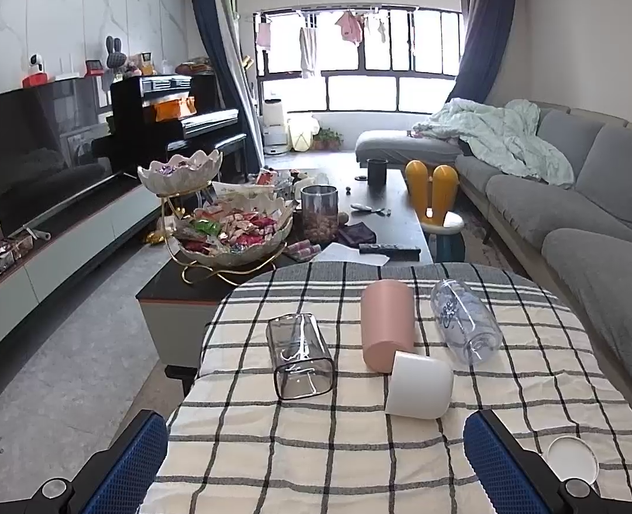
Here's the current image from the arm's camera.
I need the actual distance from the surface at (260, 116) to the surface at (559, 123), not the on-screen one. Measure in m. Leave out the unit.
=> 3.71
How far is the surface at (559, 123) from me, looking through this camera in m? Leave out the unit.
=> 1.97
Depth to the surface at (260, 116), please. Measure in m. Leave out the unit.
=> 4.63
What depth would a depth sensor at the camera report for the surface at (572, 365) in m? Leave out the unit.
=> 0.39
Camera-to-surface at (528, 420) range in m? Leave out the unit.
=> 0.33
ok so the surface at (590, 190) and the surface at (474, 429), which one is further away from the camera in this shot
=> surface at (590, 190)
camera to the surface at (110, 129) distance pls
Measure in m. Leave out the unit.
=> 2.11
